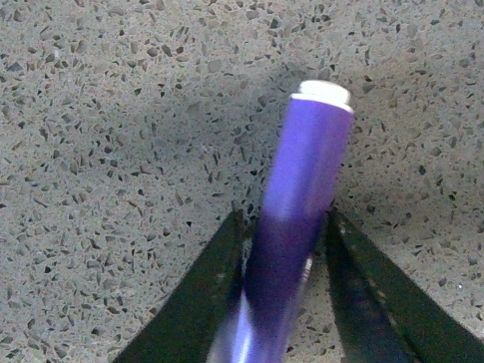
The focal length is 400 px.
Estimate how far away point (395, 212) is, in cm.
10.2
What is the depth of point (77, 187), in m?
0.10
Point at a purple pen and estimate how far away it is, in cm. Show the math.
Pixel: (251, 341)
Edge pixels: (258, 226), (314, 244)
Span in pixels = sqrt((314 - 258)^2 + (244 - 226)^2) = 59 px
Physical span ≈ 1.4 cm
Distance = focal length * physical span / span in pixels = 400 * 1.4 / 59 = 9.5 cm
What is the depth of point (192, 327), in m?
0.06
